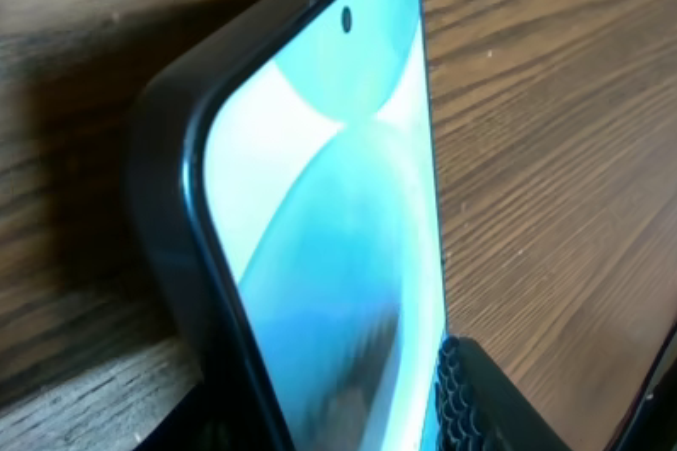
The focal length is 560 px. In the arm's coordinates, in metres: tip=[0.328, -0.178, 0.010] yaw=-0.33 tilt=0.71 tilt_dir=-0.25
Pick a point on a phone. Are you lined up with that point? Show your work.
Phone: at (281, 167)
Spot straight below the gripper: (332, 370)
Error right in the picture ~ -0.012 m
Error up in the picture ~ 0.042 m
Picture right, in the arm's axes = (cos(yaw), sin(yaw)) = (cos(-0.33), sin(-0.33)) = (0.946, -0.324)
Picture up, in the arm's axes = (-sin(yaw), cos(yaw)) = (0.324, 0.946)
Move = error right * picture right + error up * picture up = -0.012 * (0.946, -0.324) + 0.042 * (0.324, 0.946) = (0.002, 0.044) m
New position = tip + move = (0.328, -0.178) + (0.002, 0.044) = (0.330, -0.134) m
Distance to move = sqrt(0.002**2 + 0.044**2) = 0.044 m
Lined up (within 0.02 m)? 0.044 >= 0.02, so no
